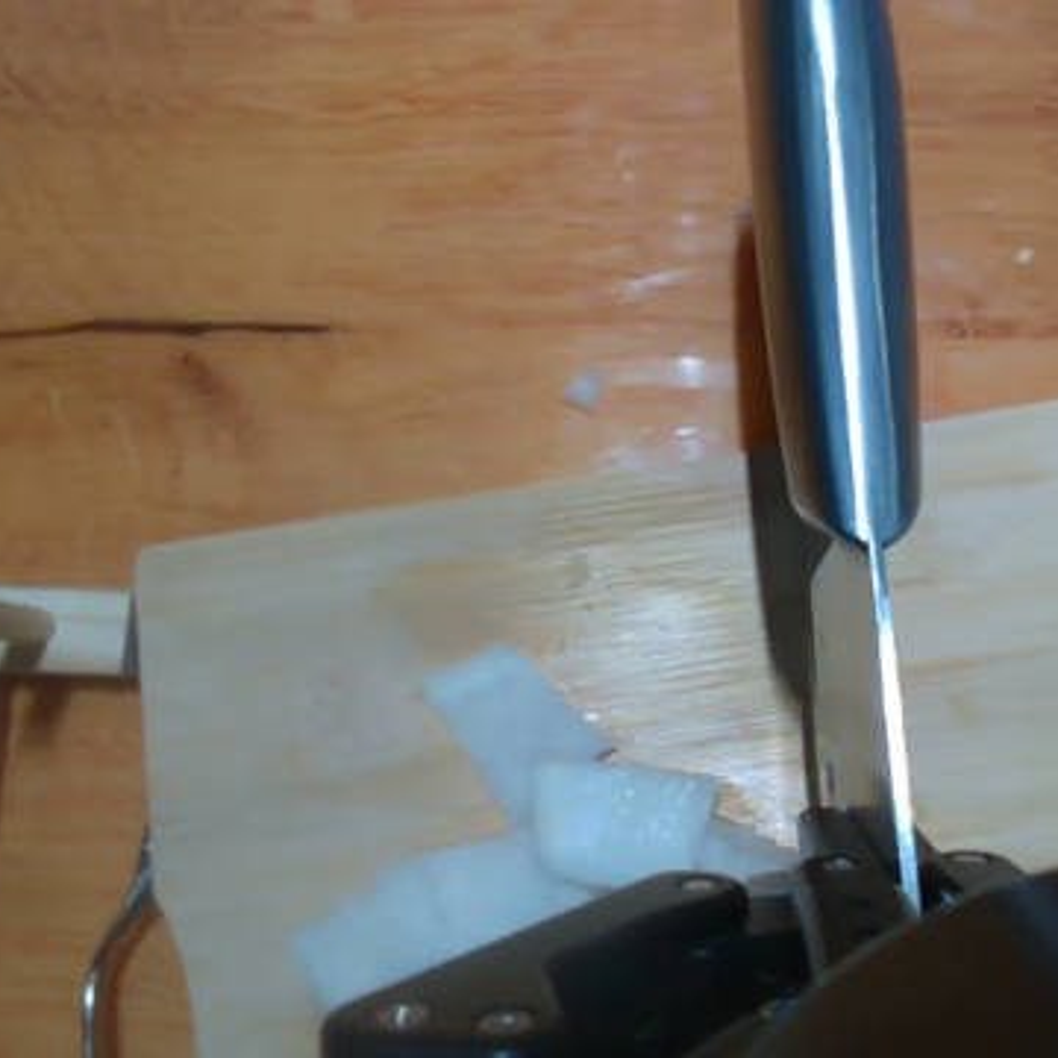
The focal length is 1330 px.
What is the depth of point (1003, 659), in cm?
28.5
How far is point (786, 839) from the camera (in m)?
0.28
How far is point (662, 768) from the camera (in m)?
0.29
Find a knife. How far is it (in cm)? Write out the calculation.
Pixel: (809, 204)
Opposite edges: (786, 457), (917, 448)
Size in pixels = √((917 − 786)² + (457 − 448)²) = 131 px
True size ≈ 1.8 cm
Depth = focal length × true size / size in pixels = 1330 × 1.8 / 131 = 18.3 cm
